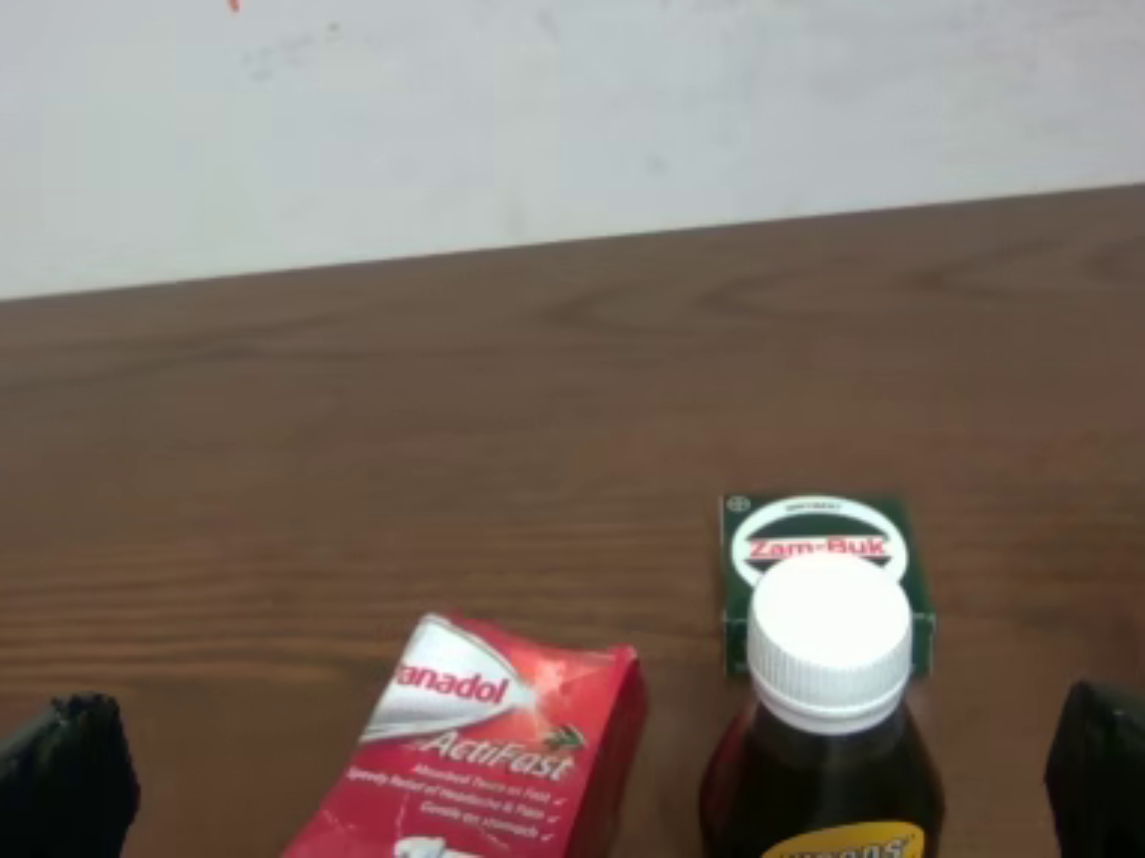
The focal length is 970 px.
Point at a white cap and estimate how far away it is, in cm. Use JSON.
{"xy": [829, 632], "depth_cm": 17.8}
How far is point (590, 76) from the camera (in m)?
0.561
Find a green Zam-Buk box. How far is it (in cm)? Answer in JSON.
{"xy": [775, 527], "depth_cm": 32.8}
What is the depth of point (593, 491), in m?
0.403
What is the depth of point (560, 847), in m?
0.231
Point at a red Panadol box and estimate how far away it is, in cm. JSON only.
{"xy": [455, 838], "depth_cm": 23.5}
